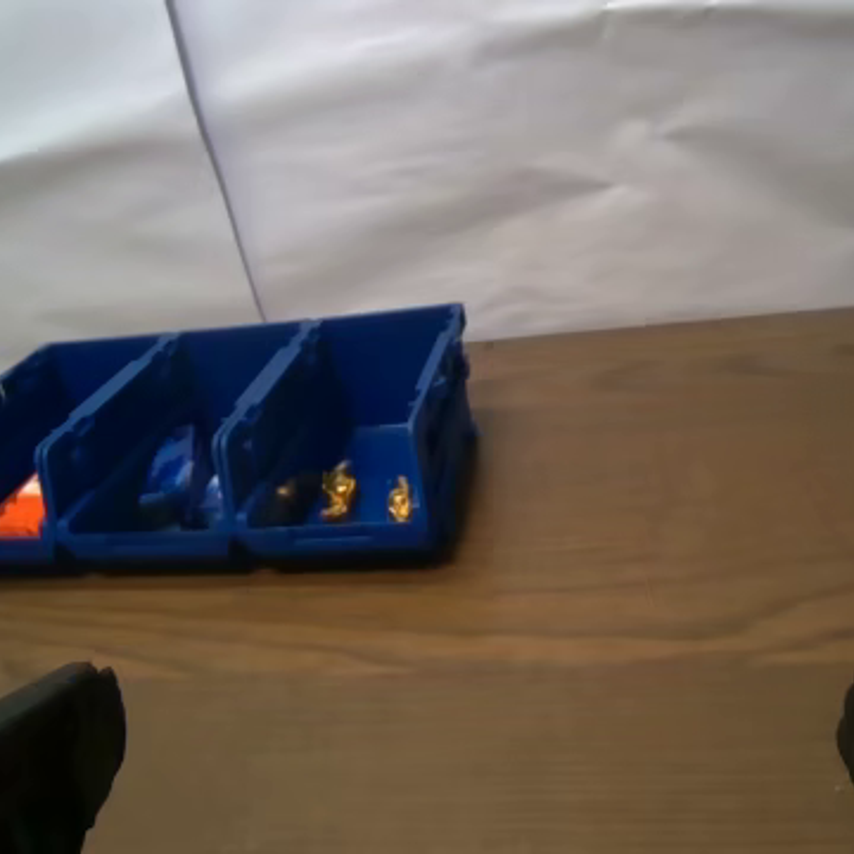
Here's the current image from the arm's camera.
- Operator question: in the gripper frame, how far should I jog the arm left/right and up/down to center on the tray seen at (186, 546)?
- 15.8cm left, 16.2cm down.
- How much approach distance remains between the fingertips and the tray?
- 24.2cm.
